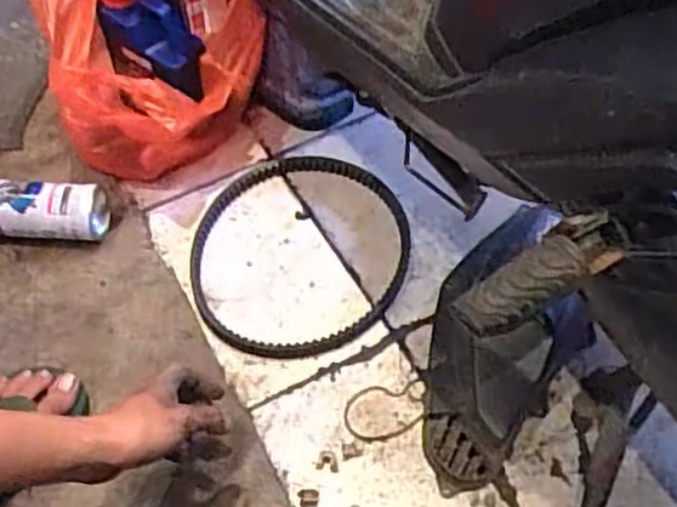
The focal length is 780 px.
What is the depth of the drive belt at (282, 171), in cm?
92.4
